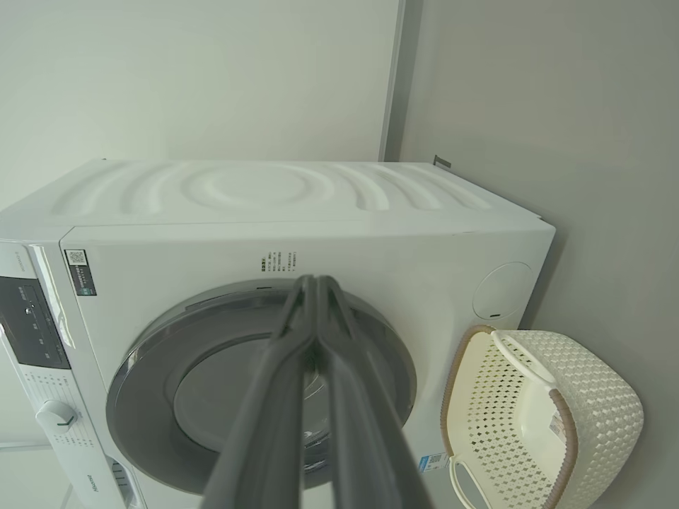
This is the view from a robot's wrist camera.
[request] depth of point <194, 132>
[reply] 872 millimeters.
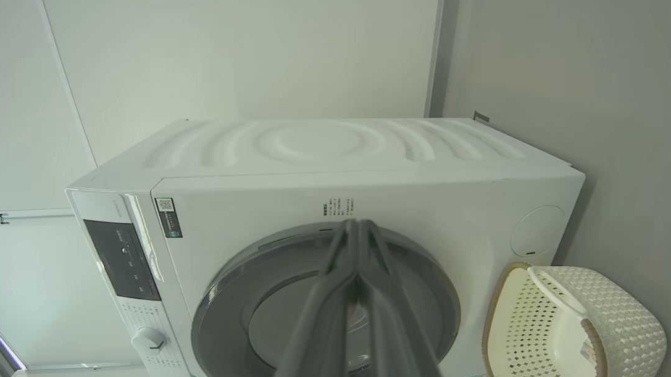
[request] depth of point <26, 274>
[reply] 1076 millimeters.
